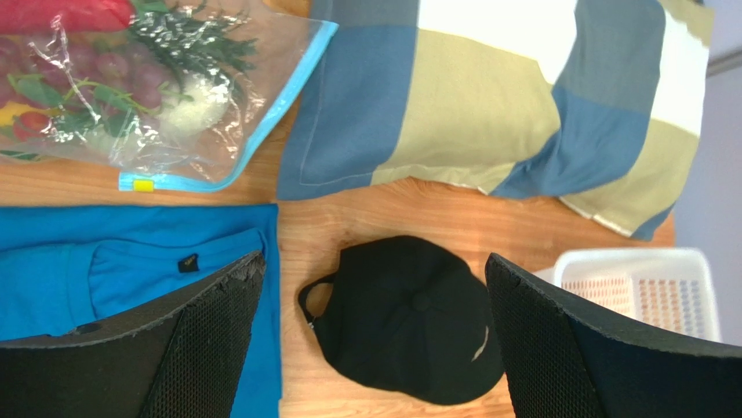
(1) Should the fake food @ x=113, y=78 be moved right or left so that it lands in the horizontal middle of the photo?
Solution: Right
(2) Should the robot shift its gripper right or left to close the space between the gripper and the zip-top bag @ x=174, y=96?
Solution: Left
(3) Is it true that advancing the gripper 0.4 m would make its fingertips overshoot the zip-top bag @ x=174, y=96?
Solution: Yes
